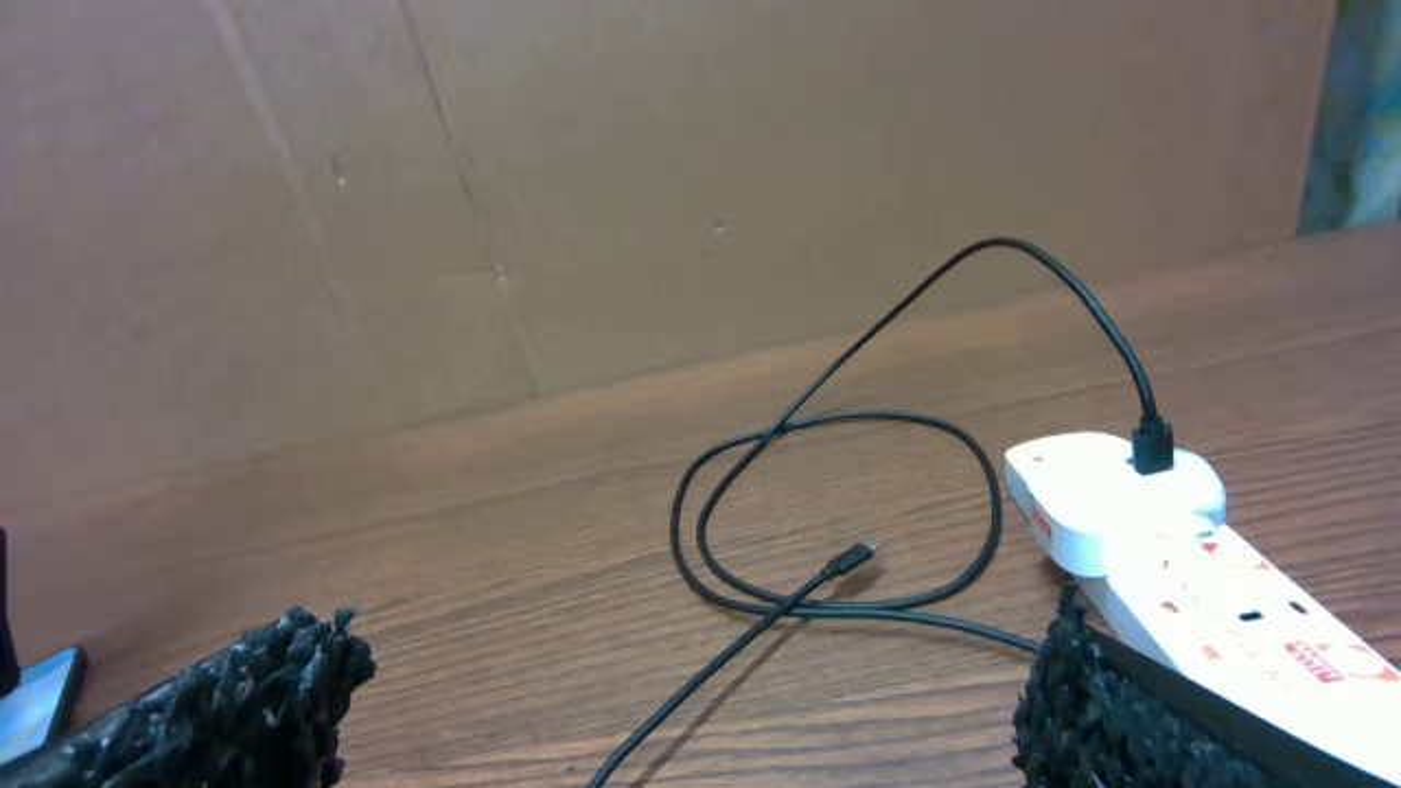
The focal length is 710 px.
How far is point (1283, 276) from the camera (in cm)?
52.9
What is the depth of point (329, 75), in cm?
54.3
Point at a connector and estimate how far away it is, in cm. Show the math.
Pixel: (1154, 430)
Edges: (1152, 416), (1152, 471)
Span in pixels = 471 - 416 = 55 px
Actual span ≈ 2.3 cm
Distance = focal length × actual span / span in pixels = 710 × 2.3 / 55 = 29.7 cm
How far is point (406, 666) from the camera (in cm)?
37.2
